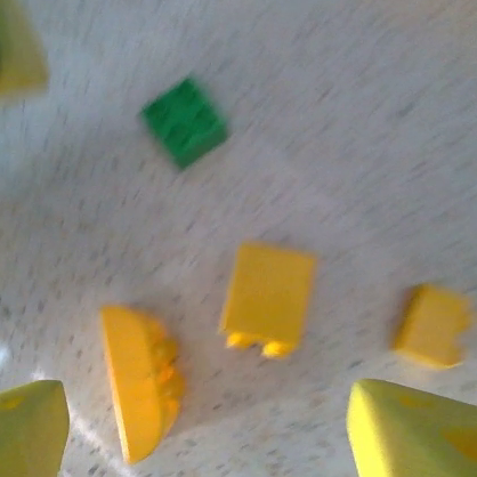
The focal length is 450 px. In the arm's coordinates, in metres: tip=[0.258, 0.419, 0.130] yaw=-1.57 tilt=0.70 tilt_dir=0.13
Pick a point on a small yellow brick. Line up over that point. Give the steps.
Small yellow brick: at (431, 325)
Going straight down, the gripper lands at: (233, 368)
Gap right in the image ≈ 0.084 m
Gap up in the image ≈ 0.018 m
Image right, in the arm's axes = (cos(yaw), sin(yaw)) = (cos(-1.57), sin(-1.57)) = (0.001, -1.000)
Image up, in the arm's axes = (-sin(yaw), cos(yaw)) = (1.000, 0.001)
Move = gap right × image right + gap up × image up = 0.084 × (0.001, -1.000) + 0.018 × (1.000, 0.001) = (0.018, -0.084) m
Target = tip + move = (0.258, 0.419) + (0.018, -0.084) = (0.276, 0.335) m
Distance to move = √(0.018² + (-0.084)²) = 0.086 m
Lined up to begin with (within 0.02 m)? 0.086 ≥ 0.02, so no
